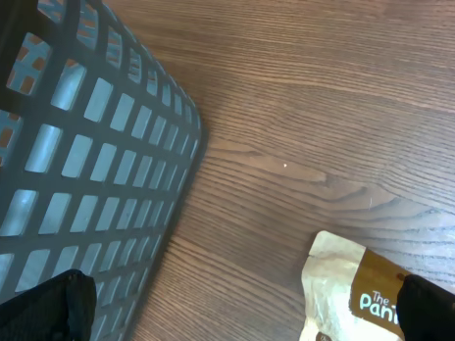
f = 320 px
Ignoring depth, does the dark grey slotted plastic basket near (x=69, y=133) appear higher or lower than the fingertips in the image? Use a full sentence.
The dark grey slotted plastic basket near (x=69, y=133) is higher in the image.
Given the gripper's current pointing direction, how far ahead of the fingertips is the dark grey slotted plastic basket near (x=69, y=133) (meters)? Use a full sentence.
To be level with the dark grey slotted plastic basket near (x=69, y=133), the gripper must still advance 0.097 m.
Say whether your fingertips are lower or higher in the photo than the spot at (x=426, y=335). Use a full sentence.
In the photo, the fingertips appear higher than the spot at (x=426, y=335).
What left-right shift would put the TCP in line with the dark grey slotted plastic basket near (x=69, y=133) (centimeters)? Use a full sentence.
The lateral offset of the dark grey slotted plastic basket near (x=69, y=133) from the gripper fingertips is 9.6 cm to the left.
